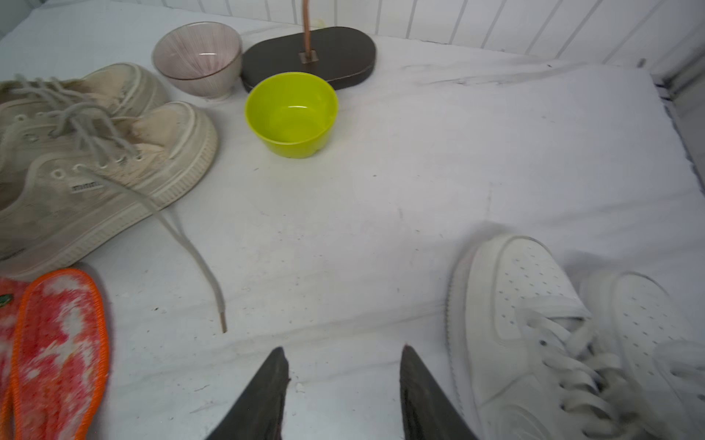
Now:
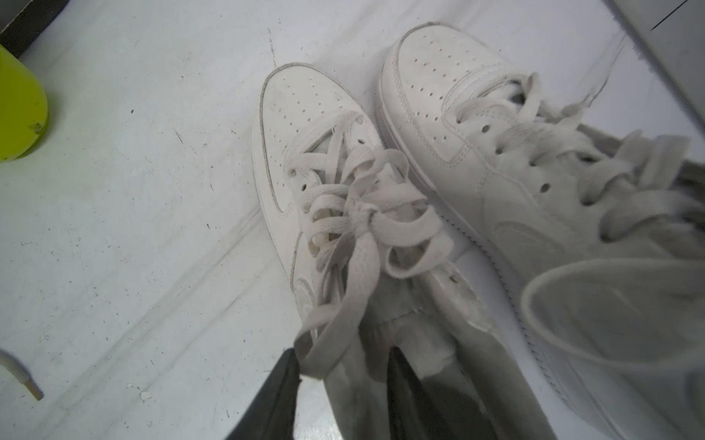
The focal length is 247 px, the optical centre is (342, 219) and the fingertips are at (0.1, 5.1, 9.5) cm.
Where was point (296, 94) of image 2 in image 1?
[539, 266]
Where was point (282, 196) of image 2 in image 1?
[505, 328]
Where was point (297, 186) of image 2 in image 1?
[534, 337]
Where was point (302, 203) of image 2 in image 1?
[543, 355]
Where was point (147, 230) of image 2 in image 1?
[352, 262]
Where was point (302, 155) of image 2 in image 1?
[548, 318]
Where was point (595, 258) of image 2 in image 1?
out of view
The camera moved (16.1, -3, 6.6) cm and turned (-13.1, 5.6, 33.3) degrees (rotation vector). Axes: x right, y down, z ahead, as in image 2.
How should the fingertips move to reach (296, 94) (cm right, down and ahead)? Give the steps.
Match in image 1: (539, 266)
Lens distortion: small
Without the rotation = (539, 266) rotated by (13.1, -5.6, -33.3) degrees = (487, 106)
Shift in x = 487 − 296 = 191 px
Pixels from centre = 487 − 342 = 145 px
Depth = (focal length × move right − pixels from centre × move ahead) / shift = (247 × 16.1 − 145 × 6.6) / 191 = (3976.7 − 957) / 191 = 3019.7 / 191 = 15.8 cm
Right of the camera ≈ -3.0 cm
Down from the camera ≈ -7.5 cm
From the fingertips = (right, down, depth) − fingertips = (-3.0, -7.5, 15.8) − (0.1, 5.1, 9.5) = (-3.1, -12.6, 6.3) cm
Between the fingers? no
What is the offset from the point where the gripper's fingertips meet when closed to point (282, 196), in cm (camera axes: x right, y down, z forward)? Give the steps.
Match in image 1: (505, 328)
Lens distortion: small
Without the rotation = (505, 328) rotated by (13.1, -5.6, -33.3) degrees = (484, 175)
Shift in x = 484 − 282 = 202 px
Pixels from centre = 484 − 342 = 142 px
Depth = (focal length × move right − pixels from centre × move ahead) / shift = (247 × 16.1 − 142 × 6.6) / 202 = (3976.7 − 937.2) / 202 = 3039.5 / 202 = 15.0 cm
Right of the camera = (x − centre x) × depth / focal length = (282 − 342) × 15.0 / 247 = -3.6 cm
Down from the camera = (y − centre y) × depth / focal length = (196 − 219) × 15.0 / 247 = -1.4 cm
From the fingertips = (right, down, depth) − fingertips = (-3.6, -1.4, 15.0) − (0.1, 5.1, 9.5) = (-3.7, -6.5, 5.5) cm
Between the fingers? no
